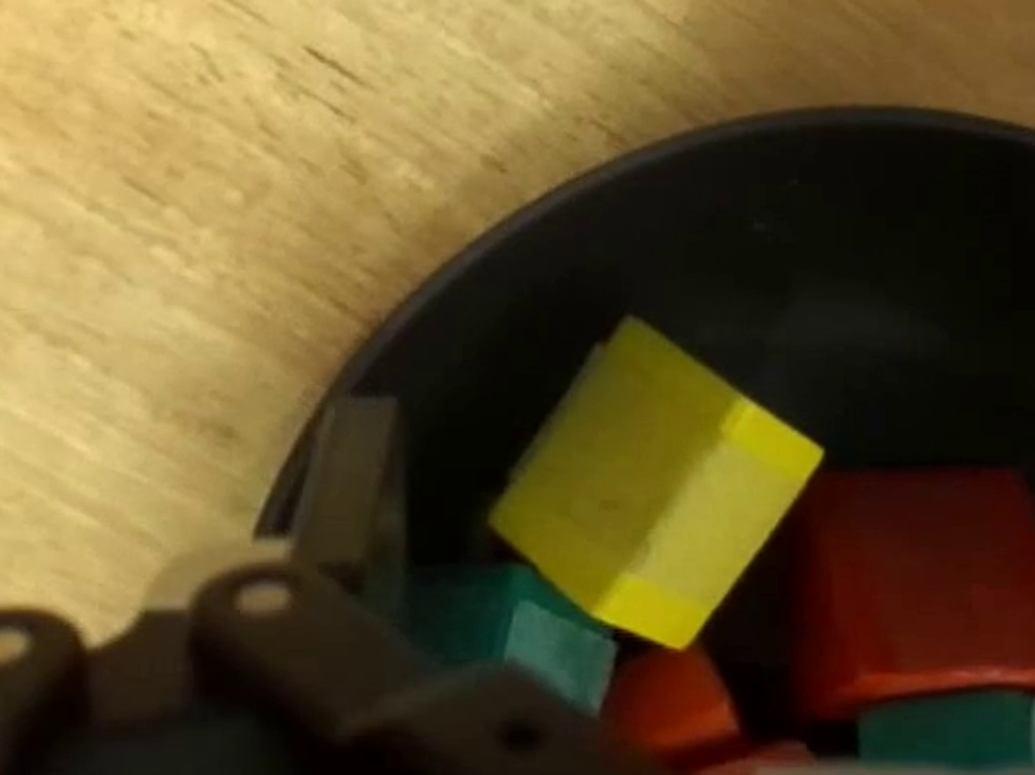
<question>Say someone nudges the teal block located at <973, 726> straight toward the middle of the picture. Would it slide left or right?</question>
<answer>left</answer>
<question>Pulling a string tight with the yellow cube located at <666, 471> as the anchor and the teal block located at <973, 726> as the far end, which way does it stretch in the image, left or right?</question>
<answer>right</answer>
